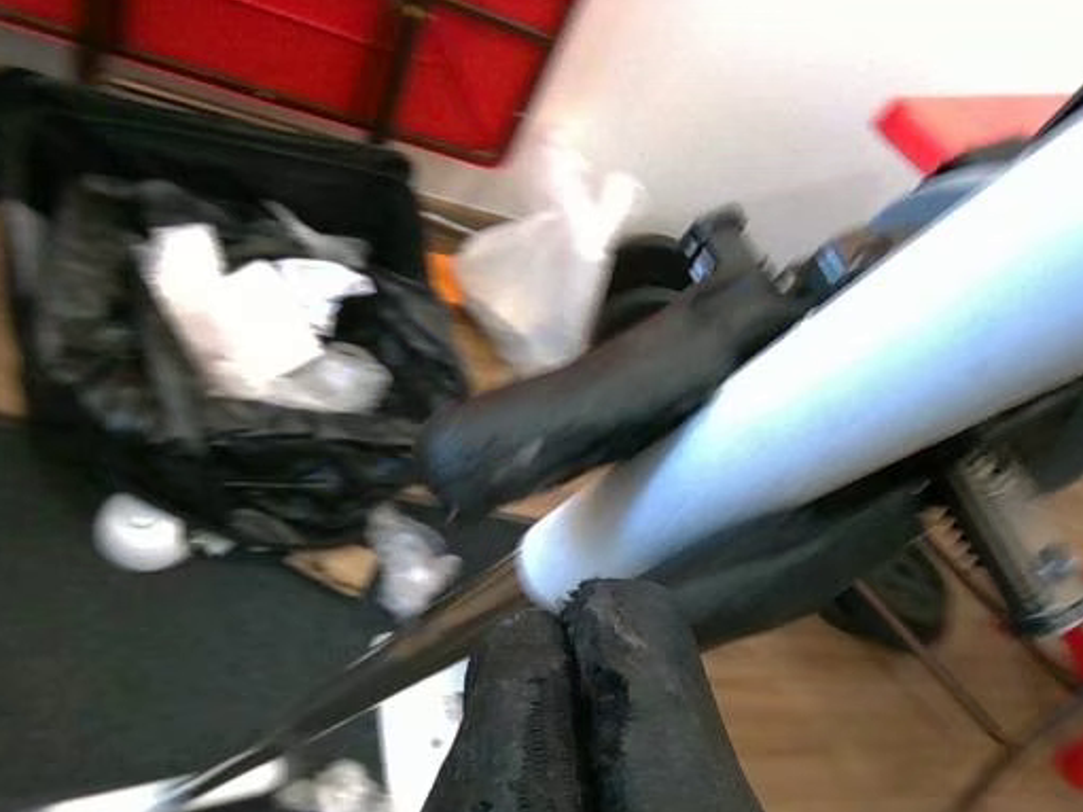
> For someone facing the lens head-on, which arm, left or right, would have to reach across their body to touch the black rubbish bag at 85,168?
Left
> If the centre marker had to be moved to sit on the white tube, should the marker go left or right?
Right
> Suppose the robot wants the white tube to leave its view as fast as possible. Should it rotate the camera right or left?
Left
